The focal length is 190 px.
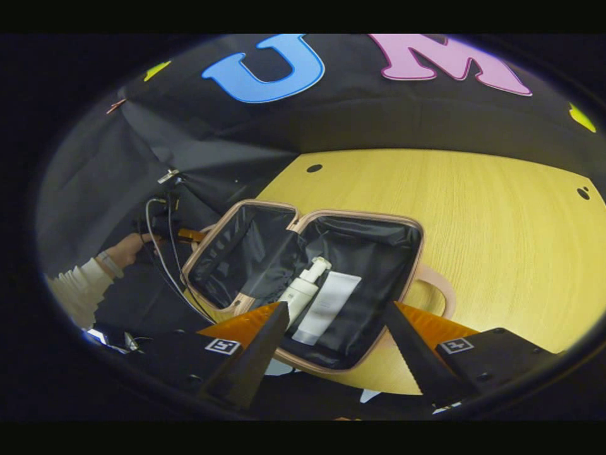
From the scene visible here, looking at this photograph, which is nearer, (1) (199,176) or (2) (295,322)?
(2) (295,322)

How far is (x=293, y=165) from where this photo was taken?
690mm

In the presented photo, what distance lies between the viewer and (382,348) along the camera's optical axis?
0.661 feet

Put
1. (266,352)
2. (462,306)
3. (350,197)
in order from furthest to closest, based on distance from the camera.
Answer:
1. (350,197)
2. (462,306)
3. (266,352)

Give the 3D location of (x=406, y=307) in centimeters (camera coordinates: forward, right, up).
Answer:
(11.4, 7.6, -6.7)

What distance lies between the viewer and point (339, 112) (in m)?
0.43

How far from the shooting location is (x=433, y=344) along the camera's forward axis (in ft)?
0.20

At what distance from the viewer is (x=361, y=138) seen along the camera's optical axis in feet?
1.66

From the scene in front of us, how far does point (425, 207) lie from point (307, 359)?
38.3 cm

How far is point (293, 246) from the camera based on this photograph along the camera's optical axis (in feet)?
1.13

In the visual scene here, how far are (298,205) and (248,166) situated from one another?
33.7cm

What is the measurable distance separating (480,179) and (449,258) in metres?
0.29

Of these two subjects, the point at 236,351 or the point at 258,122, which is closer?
the point at 236,351

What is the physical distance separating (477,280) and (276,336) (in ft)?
1.02

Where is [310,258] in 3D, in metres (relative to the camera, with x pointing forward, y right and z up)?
(0.353, 0.014, -0.064)

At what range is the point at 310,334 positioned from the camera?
0.26 metres

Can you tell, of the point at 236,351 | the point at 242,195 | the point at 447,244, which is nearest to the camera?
the point at 236,351

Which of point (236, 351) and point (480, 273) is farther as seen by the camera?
point (480, 273)

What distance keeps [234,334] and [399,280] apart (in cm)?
23.5

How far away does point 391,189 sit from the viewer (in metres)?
0.41

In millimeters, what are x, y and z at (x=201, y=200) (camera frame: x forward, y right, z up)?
(712, -435, 136)

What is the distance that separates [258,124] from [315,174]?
0.30 metres

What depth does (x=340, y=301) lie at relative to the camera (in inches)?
10.87
